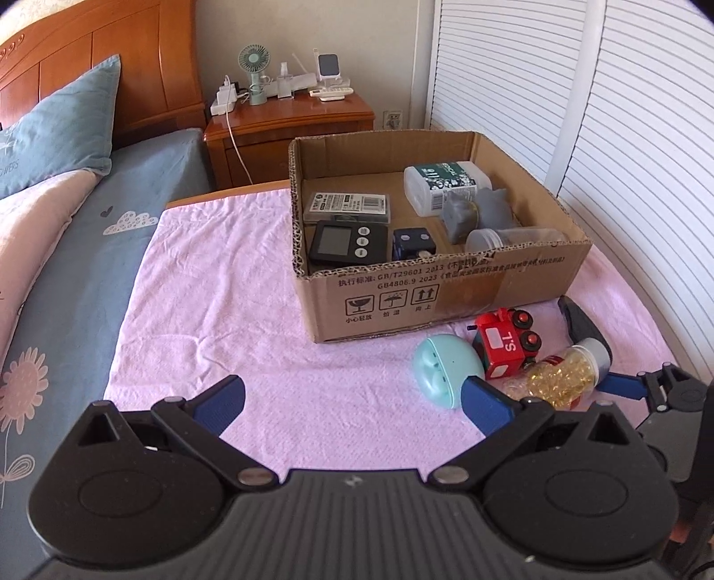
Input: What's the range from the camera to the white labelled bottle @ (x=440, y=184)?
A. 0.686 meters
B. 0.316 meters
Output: B
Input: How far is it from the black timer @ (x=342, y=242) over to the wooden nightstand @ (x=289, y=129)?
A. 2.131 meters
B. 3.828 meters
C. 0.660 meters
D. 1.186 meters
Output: C
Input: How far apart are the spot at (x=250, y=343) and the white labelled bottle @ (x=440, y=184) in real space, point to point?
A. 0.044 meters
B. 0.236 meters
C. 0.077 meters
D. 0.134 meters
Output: B
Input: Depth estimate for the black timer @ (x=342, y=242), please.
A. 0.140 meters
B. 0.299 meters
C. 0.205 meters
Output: B
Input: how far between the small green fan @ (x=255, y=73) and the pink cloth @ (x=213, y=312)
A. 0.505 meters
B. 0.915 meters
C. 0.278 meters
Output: B
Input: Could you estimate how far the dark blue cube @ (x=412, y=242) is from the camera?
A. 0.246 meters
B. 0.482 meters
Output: A
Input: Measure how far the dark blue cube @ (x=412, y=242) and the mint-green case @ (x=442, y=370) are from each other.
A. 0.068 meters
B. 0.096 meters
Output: B
